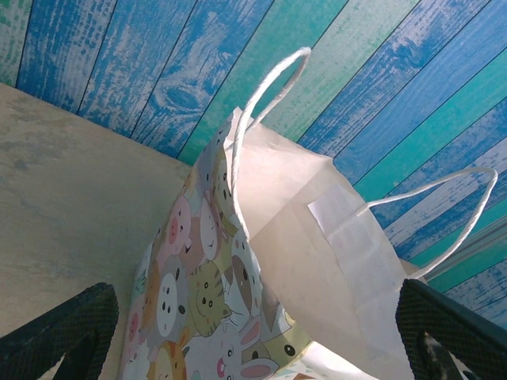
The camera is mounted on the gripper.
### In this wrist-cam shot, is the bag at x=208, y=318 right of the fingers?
No

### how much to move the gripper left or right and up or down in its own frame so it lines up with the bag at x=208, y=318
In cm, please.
Left 3.1 centimeters, then down 9.2 centimeters

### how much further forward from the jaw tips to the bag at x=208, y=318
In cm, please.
About 7.0 centimeters

